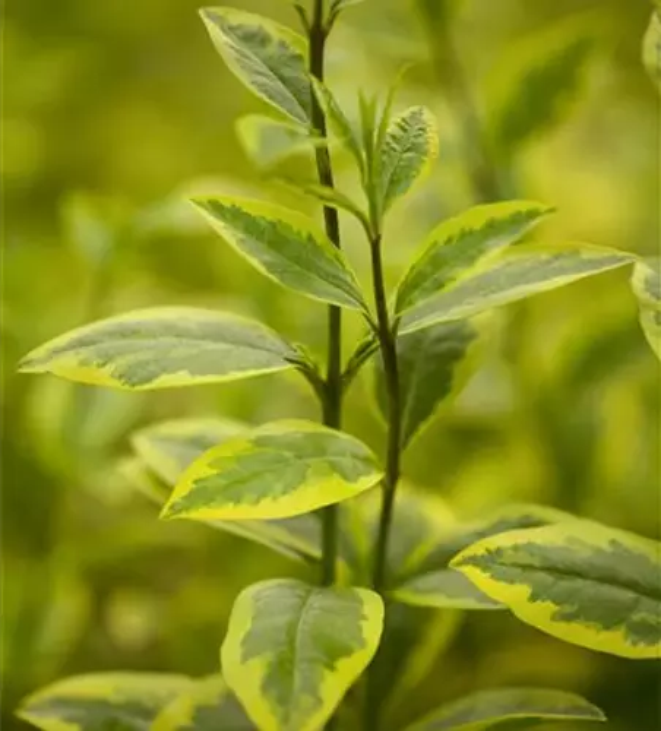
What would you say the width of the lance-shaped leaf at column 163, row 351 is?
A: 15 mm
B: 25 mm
A
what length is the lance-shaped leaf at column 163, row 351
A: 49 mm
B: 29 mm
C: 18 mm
A
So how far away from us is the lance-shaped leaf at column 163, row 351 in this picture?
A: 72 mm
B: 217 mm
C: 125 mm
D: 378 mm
D
